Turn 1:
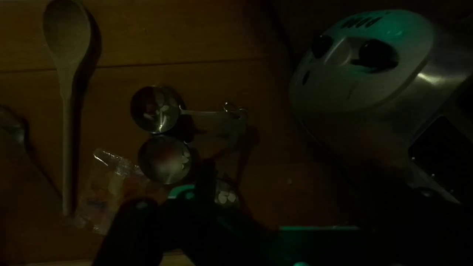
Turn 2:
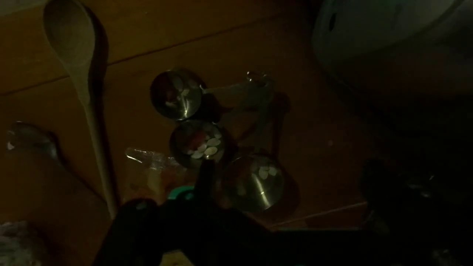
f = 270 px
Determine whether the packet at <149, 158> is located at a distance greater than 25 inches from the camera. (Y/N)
N

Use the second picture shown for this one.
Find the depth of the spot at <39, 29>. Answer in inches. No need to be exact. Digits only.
12

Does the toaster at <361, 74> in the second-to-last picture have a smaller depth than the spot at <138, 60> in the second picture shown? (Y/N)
Y

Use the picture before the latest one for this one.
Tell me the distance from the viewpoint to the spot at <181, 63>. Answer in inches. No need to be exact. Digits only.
14

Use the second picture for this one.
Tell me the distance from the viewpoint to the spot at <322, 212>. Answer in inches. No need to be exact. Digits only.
17

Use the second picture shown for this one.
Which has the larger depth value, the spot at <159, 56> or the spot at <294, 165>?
spot at <294, 165>

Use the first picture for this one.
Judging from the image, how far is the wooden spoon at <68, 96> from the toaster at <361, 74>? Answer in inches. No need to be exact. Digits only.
13

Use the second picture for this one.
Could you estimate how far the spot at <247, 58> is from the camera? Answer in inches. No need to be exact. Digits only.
13

